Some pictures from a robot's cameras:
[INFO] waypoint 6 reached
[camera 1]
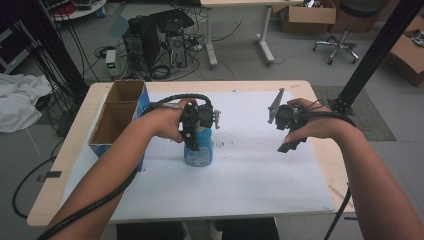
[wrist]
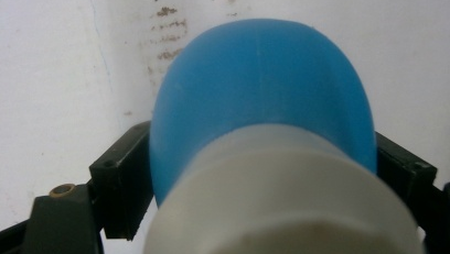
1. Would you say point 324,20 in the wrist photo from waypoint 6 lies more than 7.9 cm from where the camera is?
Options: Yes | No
Yes
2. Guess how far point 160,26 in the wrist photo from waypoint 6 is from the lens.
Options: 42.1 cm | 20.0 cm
20.0 cm
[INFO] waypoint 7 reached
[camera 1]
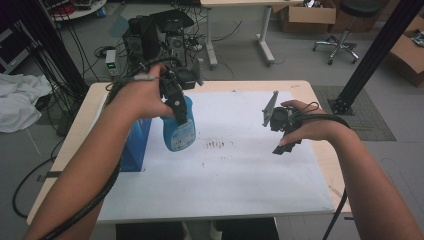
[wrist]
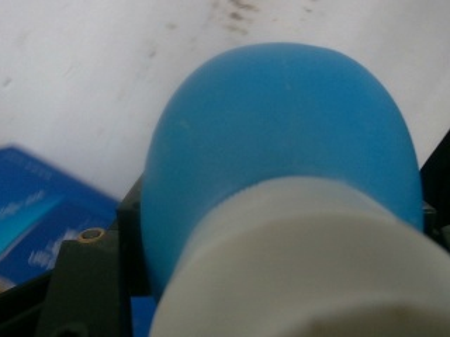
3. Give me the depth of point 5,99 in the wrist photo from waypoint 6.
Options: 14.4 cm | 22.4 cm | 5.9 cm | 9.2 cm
22.4 cm
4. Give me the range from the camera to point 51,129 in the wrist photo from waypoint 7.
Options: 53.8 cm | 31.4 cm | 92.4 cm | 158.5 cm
31.4 cm
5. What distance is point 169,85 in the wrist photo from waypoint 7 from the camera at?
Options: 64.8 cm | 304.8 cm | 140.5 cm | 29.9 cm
29.9 cm
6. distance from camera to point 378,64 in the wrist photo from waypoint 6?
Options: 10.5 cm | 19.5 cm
19.5 cm
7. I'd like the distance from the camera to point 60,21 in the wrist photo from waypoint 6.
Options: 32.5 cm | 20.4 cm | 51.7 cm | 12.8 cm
20.4 cm
